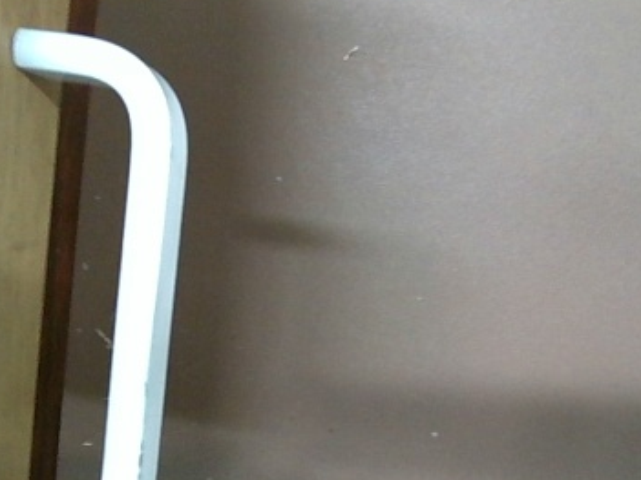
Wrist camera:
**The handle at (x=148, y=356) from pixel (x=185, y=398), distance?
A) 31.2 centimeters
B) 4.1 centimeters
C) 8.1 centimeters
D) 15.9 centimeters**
D

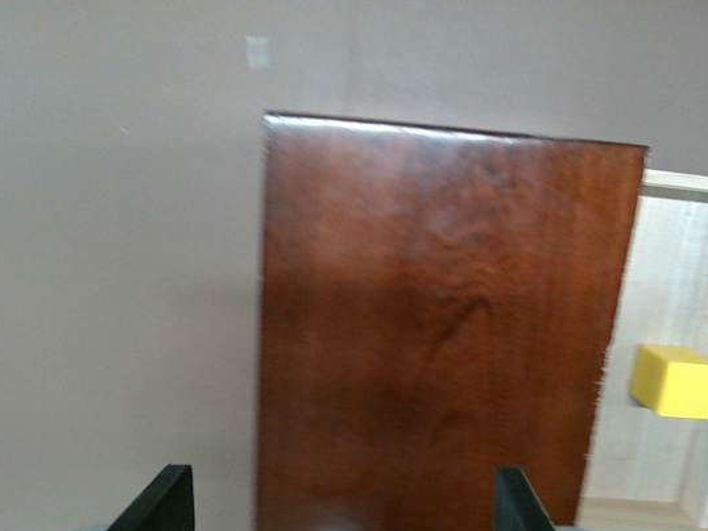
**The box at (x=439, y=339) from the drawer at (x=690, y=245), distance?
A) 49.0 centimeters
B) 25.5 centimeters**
B

